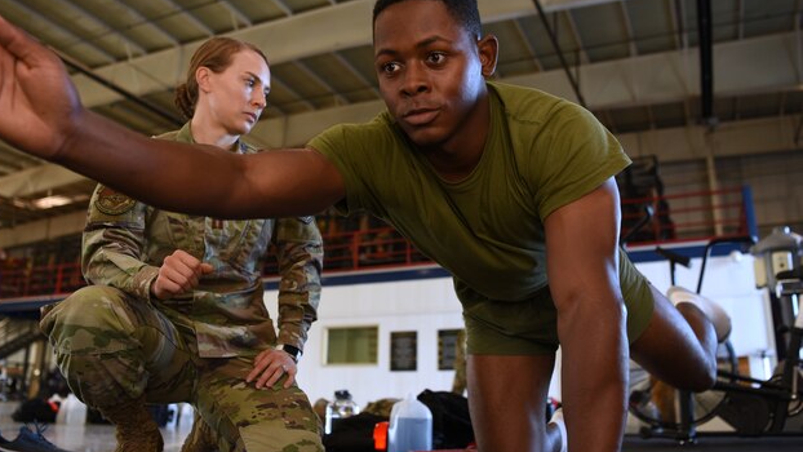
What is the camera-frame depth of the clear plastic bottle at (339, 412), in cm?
468.4
